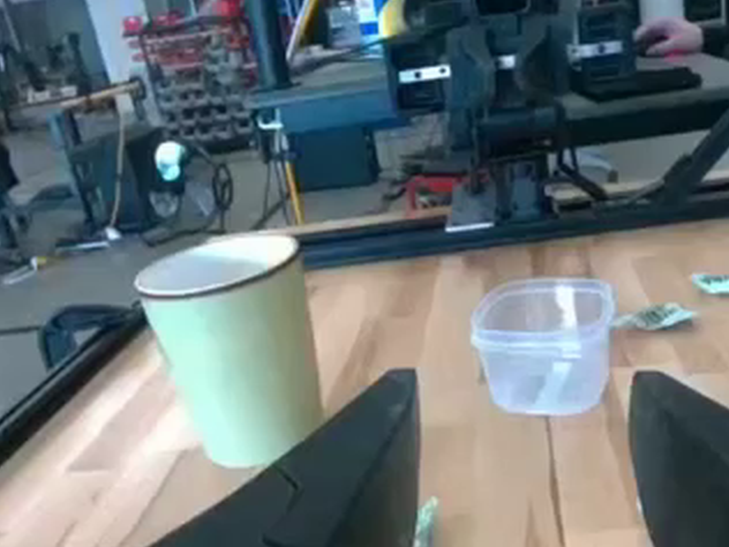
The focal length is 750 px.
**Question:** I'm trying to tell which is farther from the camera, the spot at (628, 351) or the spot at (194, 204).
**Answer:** spot at (194, 204)

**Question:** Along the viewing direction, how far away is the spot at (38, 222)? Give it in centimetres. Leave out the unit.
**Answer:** 396.2

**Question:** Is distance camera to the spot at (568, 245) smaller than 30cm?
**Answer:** Nope

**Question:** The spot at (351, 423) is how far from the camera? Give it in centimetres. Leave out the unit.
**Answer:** 8.7

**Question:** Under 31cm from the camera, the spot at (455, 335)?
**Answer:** Nope

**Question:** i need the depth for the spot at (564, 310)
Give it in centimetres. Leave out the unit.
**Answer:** 45.4

